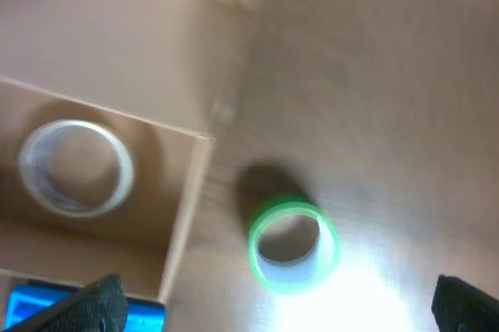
Input: Which way is the white tape roll near (36, 153) from the fingertips, left or right, and how far?
Output: 234 mm left
Input: Forward gap along the gripper's axis between gripper tips and the white tape roll near (36, 153)?
Output: 209 mm
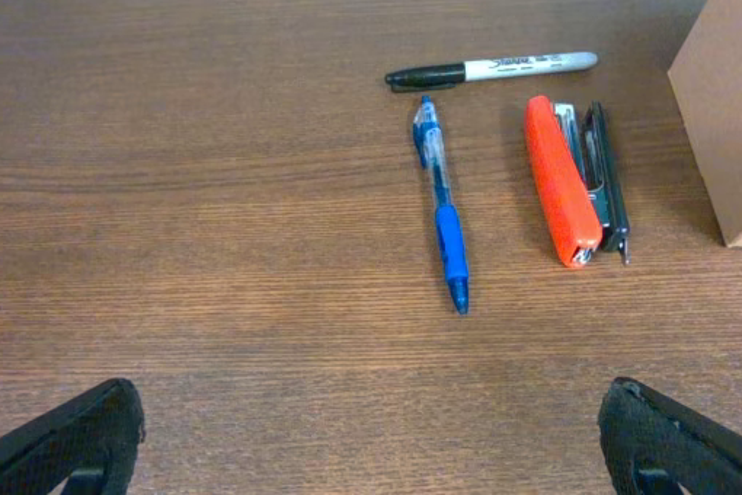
Input: Which way is the blue pen near (428, 136) from the fingertips, left or right, and how far?
Output: 30 mm right
Input: Forward gap along the gripper's axis between gripper tips and the blue pen near (428, 136)?
Output: 198 mm
